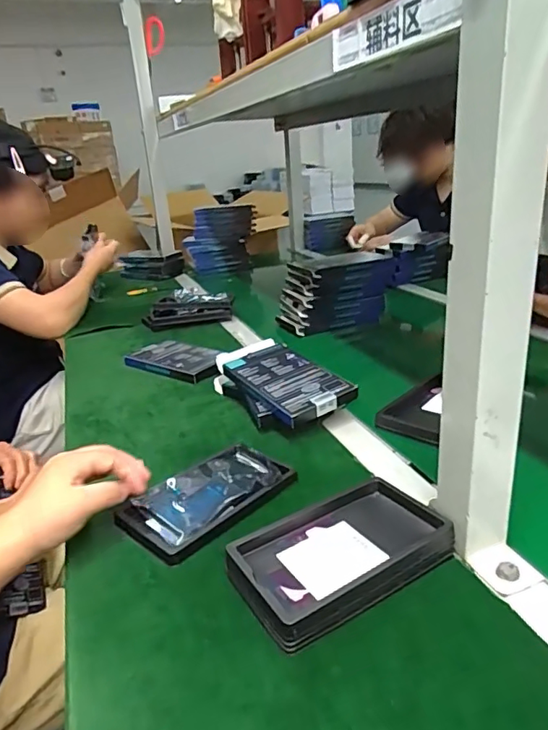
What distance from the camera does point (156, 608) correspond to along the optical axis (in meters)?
0.39

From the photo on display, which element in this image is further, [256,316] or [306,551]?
[256,316]

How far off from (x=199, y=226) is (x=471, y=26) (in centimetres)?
128.3

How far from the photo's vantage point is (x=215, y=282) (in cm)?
160.2

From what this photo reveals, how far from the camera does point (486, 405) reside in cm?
36.5

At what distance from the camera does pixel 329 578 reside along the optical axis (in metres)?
0.39

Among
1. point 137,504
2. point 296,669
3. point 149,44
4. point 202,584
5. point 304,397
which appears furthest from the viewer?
point 149,44

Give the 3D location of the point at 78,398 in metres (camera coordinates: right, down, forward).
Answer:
(-0.290, 0.050, 0.776)

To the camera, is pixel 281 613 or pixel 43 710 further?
pixel 43 710

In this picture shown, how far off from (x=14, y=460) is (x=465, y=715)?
67.2 cm

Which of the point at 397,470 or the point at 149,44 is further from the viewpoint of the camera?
the point at 149,44

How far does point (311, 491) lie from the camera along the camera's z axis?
0.53m

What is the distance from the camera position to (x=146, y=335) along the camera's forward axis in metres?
1.02

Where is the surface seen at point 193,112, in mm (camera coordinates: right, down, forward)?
(-178, -558, 1156)

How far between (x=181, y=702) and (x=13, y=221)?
122.3cm

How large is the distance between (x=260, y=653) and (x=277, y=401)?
11.80 inches

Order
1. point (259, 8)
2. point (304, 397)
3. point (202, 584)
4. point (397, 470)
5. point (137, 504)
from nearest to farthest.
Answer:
point (202, 584) < point (137, 504) < point (397, 470) < point (304, 397) < point (259, 8)

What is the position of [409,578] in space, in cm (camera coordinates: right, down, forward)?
(10.3, 16.2, 39.7)

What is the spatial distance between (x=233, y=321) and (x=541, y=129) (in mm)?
812

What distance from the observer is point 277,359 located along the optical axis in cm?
69.6

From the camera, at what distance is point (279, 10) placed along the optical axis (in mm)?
1056

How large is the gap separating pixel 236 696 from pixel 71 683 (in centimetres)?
11.2

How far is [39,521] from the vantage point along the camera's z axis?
39.5 centimetres
